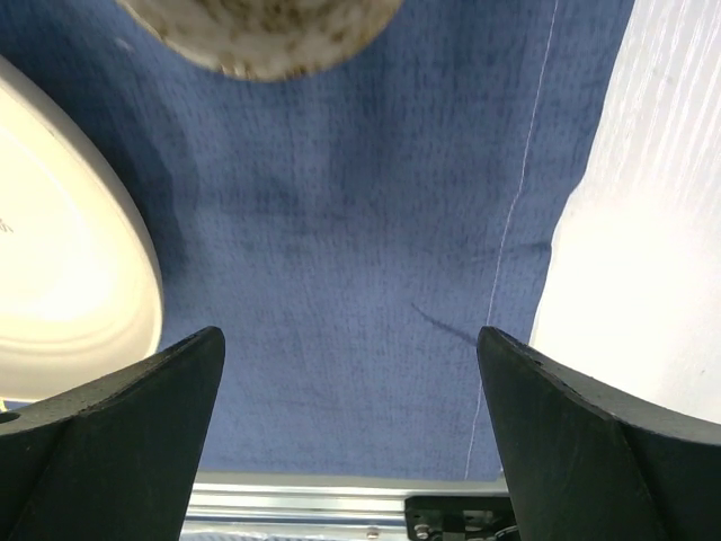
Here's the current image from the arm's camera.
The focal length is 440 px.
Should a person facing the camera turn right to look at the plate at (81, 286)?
yes
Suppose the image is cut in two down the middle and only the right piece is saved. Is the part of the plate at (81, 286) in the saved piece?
no
